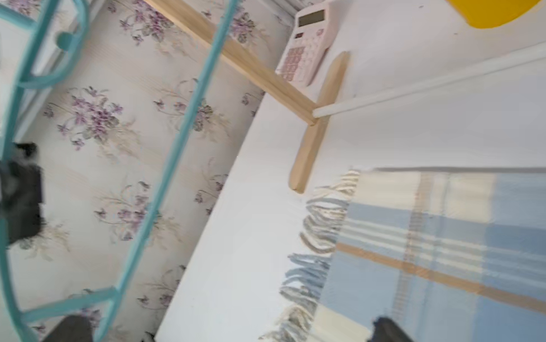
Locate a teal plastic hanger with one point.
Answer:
(191, 113)

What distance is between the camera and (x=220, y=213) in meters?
0.715

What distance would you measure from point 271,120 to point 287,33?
284 millimetres

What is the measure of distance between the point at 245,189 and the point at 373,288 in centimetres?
35.1

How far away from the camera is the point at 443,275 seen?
32.3 cm

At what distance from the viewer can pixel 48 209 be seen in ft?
2.145

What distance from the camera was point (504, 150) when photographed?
13.54 inches

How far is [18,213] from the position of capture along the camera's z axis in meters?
0.208

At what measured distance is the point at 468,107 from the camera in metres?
0.390

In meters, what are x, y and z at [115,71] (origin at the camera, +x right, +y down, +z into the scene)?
(-0.315, -0.185, 0.699)

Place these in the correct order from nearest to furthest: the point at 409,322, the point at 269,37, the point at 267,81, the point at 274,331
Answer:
the point at 409,322 → the point at 274,331 → the point at 267,81 → the point at 269,37

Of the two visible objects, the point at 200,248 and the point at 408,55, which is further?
the point at 200,248

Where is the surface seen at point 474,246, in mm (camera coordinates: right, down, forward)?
(146, 50, 312)

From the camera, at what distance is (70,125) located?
2.177 feet

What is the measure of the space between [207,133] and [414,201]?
1.715 ft

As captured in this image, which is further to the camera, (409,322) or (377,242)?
(377,242)

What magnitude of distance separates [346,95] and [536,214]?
1.023ft

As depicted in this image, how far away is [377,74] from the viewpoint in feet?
1.720
